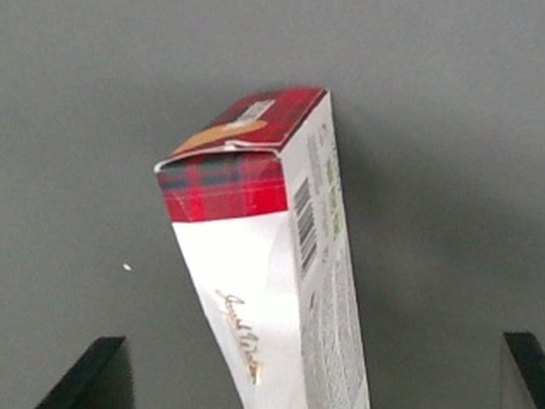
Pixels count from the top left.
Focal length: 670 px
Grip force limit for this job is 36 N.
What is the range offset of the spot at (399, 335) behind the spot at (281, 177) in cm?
11.8cm

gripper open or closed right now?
Open, jaws wide apart.

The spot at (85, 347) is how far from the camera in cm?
38.0cm

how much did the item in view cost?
Can't tell the price from the photo.

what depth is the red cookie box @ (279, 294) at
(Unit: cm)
22.5cm

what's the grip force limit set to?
The grip force limit is 36 N.

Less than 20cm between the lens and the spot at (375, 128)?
no

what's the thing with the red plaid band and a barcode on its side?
It's a cardboard product box, mostly white with a red plaid end.

